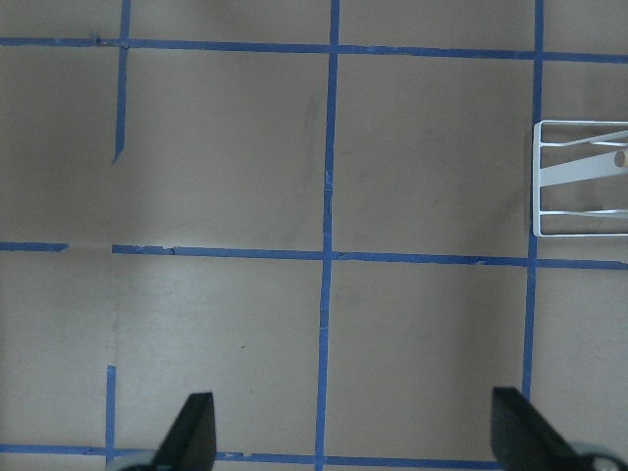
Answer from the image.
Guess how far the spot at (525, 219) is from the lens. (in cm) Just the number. 52.8
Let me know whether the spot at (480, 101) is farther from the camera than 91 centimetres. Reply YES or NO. NO
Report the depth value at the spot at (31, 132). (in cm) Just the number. 52.9
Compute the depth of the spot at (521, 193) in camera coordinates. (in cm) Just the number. 52.8
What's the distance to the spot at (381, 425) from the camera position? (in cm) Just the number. 53.2
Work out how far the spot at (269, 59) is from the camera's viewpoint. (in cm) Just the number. 52.6
